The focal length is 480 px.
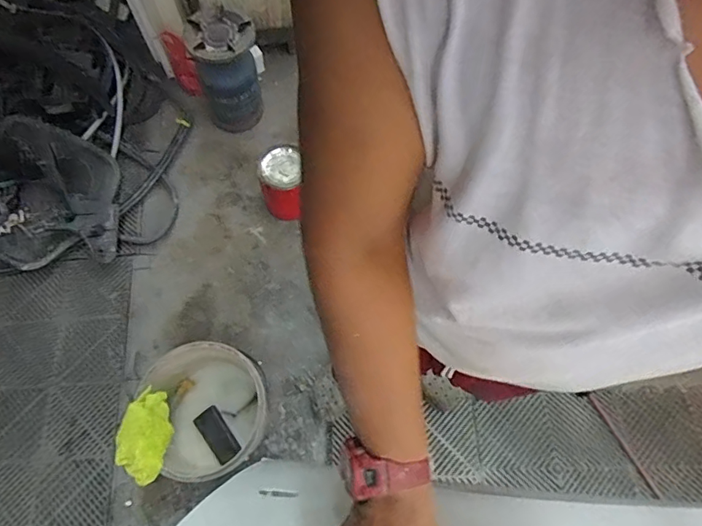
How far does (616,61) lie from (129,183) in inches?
64.68

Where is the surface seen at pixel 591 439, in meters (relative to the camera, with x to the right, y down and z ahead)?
(0.661, 0.486, 1.387)

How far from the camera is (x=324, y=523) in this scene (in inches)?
21.01

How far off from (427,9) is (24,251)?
1.665 m

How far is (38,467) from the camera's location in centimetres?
128.0

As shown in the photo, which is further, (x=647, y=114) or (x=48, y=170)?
(x=48, y=170)

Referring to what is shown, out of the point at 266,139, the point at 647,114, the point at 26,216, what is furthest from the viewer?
the point at 266,139

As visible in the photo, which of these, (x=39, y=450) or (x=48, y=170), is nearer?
(x=39, y=450)

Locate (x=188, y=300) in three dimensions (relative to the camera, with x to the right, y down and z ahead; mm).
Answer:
(-509, 116, 1466)

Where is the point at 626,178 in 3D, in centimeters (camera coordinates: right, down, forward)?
(12.0, -3.7, 21.7)

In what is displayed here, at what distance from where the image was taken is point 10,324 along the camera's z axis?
4.709ft

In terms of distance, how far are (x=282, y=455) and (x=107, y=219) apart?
0.904 metres

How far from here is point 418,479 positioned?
0.424 m

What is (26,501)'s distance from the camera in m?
1.250

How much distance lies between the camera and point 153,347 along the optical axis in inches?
55.34

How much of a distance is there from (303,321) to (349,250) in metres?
1.164

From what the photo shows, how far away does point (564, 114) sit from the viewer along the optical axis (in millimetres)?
203

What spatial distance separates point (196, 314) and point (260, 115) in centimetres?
76.5

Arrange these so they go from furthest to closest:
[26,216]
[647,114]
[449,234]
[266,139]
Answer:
[266,139] → [26,216] → [449,234] → [647,114]

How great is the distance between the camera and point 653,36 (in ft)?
0.571

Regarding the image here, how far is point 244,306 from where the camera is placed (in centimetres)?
146.8

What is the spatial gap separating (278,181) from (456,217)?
121.8cm

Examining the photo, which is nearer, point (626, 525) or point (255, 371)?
point (626, 525)
